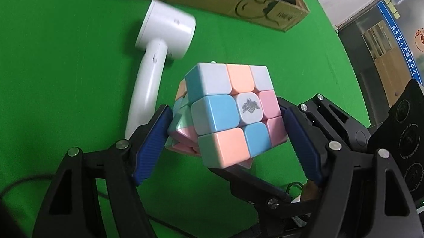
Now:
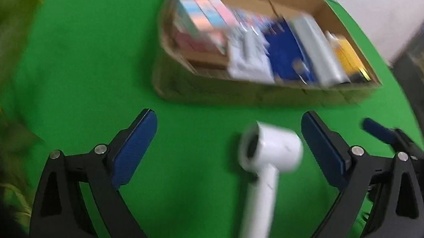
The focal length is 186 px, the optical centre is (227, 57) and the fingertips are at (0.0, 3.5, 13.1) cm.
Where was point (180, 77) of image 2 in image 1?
out of view
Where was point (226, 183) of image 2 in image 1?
[117, 64]
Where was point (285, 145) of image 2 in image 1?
[176, 20]
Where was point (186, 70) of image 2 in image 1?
out of view
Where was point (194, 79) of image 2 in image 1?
out of view
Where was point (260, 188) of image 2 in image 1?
[143, 61]
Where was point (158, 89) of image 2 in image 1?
out of view
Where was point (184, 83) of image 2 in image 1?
out of view
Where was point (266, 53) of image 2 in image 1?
out of view
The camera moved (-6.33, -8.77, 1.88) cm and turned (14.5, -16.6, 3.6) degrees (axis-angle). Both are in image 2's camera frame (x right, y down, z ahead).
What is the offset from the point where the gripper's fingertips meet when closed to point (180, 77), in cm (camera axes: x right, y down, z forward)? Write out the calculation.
Match in image 1: out of view, so can't triangulate
Depth by eye: about 20.3 cm
Right of the camera: about -5.3 cm
Down from the camera: about 2.3 cm
From the fingertips = (right, down, depth) - fingertips = (-5.3, 2.3, 20.3) - (0.0, 3.5, 13.1) = (-5.3, -1.2, 7.2) cm
Would closing now pinch that exact spot? no
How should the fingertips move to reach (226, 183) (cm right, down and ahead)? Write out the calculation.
Match in image 1: (117, 64)
Lens distortion: too large to triangulate
Depth by eye: about 18.3 cm
Right of the camera: about -0.2 cm
Down from the camera: about 15.1 cm
From the fingertips = (right, down, depth) - fingertips = (-0.2, 15.1, 18.3) - (0.0, 3.5, 13.1) = (-0.2, 11.6, 5.2) cm
Would closing now pinch that exact spot? no
